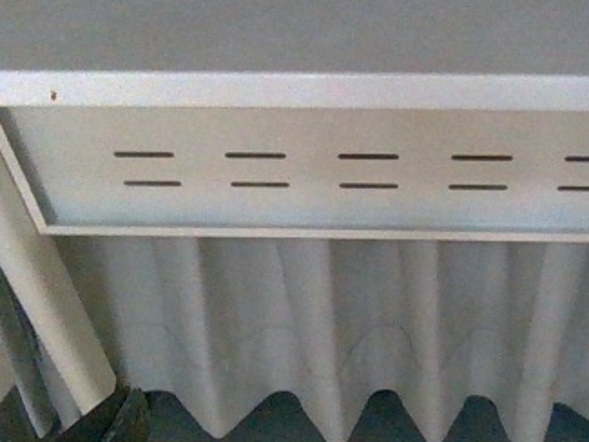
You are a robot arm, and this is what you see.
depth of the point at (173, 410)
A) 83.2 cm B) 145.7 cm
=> A
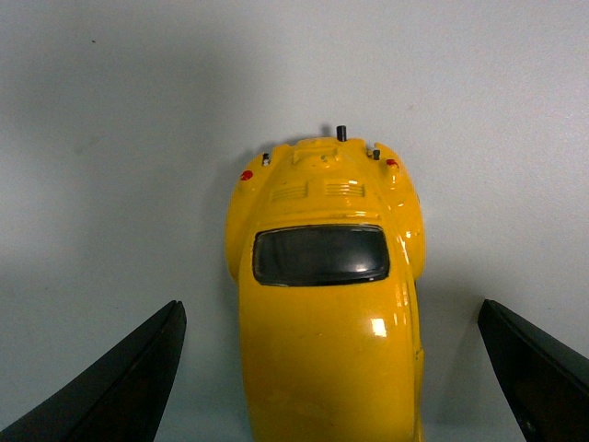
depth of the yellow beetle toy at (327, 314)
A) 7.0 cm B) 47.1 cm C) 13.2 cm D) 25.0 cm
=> A
